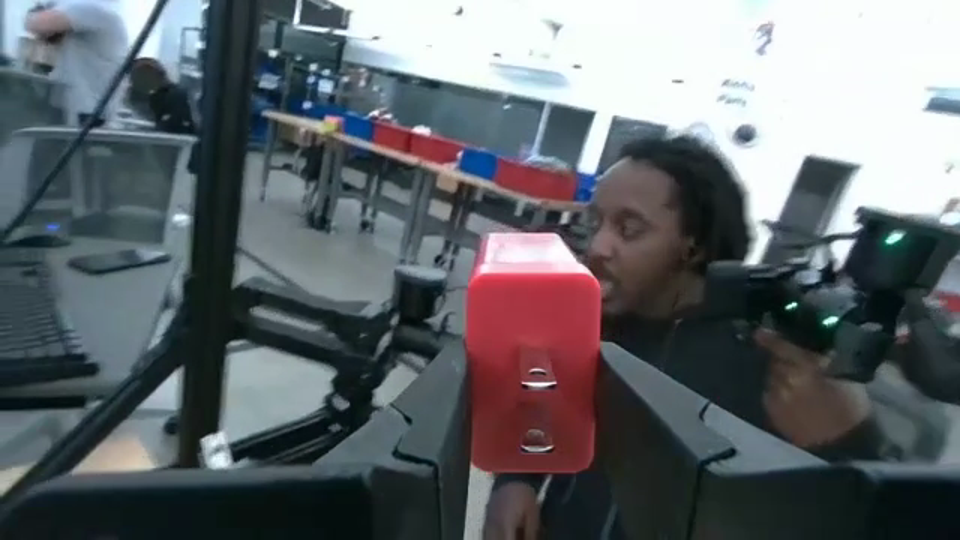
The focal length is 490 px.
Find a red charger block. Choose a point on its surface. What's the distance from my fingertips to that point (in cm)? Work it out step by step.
Where the fingertips would meet: at (529, 359), depth ~ 11.0 cm
Red charger block: at (531, 339), depth ~ 9.6 cm
Ahead = object depth - fingertip depth = 9.6 - 11.0 = -1.4 cm
Right of the fingertips ~ -0.1 cm
Down from the fingertips ~ -0.6 cm
Total distance = sqrt(ahead**2 + right**2 + down**2) = sqrt((-1.4)**2 + (-0.1)**2 + (-0.6)**2) = 1.5 cm
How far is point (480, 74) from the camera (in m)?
4.925
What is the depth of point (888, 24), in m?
3.384
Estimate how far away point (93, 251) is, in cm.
97.5
